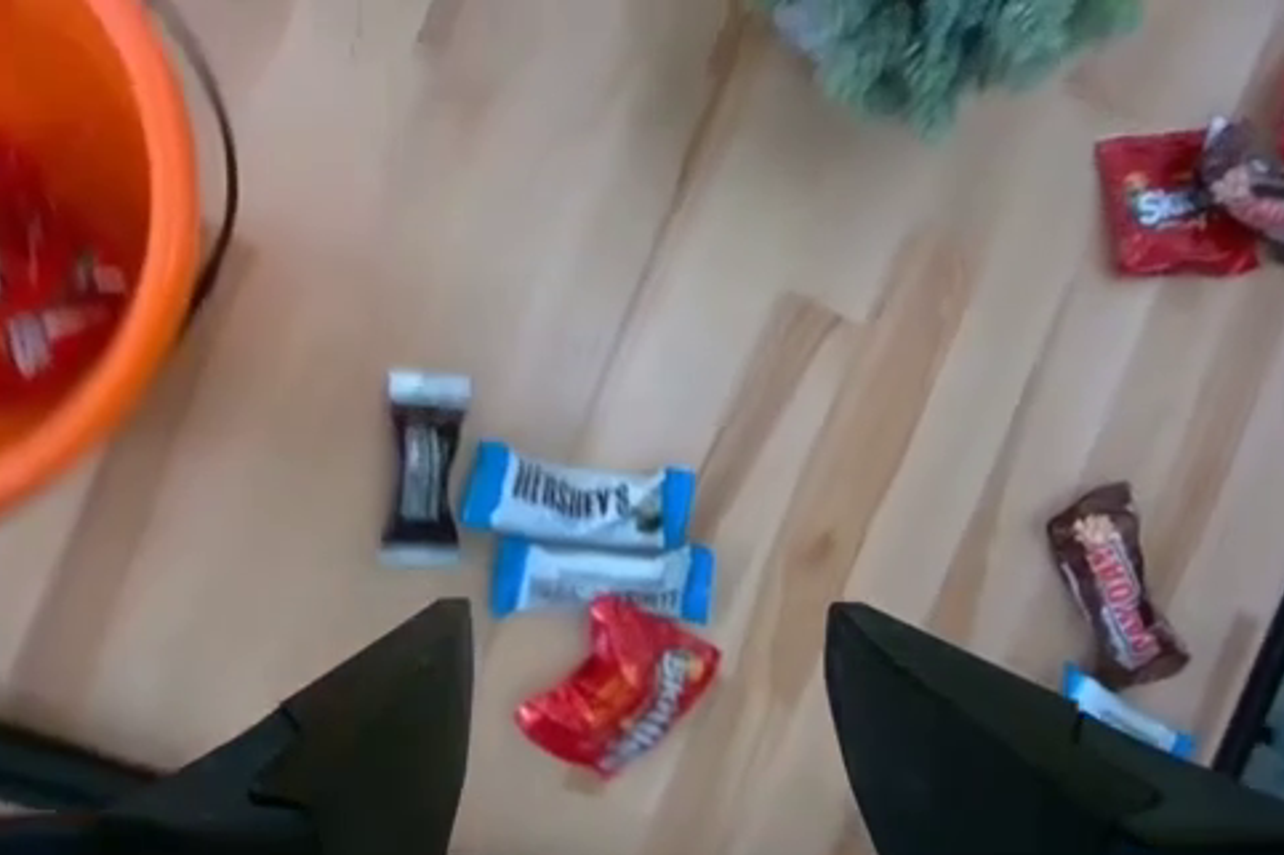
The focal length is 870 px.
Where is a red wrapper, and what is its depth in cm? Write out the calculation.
Pixel: (606, 715)
Opposite edges: (569, 759), (665, 622)
Apparent span = sqrt((665 - 569)^2 + (759 - 622)^2) = 167 px
Real span ≈ 6.8 cm
Depth = focal length * real span / apparent span = 870 * 6.8 / 167 = 35.4 cm
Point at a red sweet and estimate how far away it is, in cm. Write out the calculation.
Pixel: (1173, 235)
Opposite edges: (1166, 135), (1189, 271)
Apparent span = sqrt((1189 - 1166)^2 + (271 - 135)^2) = 138 px
Real span ≈ 6.4 cm
Depth = focal length * real span / apparent span = 870 * 6.4 / 138 = 40.3 cm
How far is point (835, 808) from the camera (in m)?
0.398
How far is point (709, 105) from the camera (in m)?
0.356
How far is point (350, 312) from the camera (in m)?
0.335
